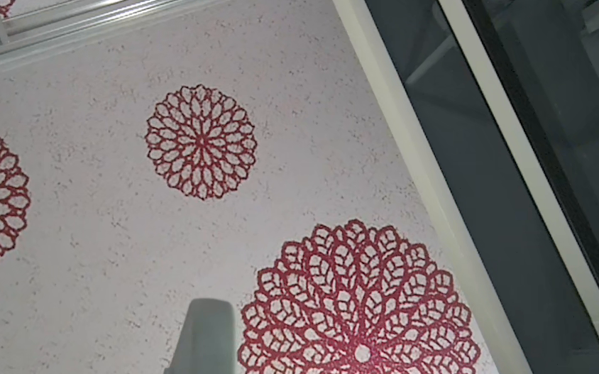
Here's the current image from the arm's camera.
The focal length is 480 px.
How far are the spot at pixel column 31, row 119 and the spot at pixel column 6, row 8 from each other in inches?
5.4 in.
How far are the spot at pixel column 333, row 369 and the spot at pixel column 125, row 117 from each other in inches?
18.3 in.
How far are the spot at pixel column 300, row 216 and the spot at pixel column 304, row 78 from each other in inches?
8.4 in.
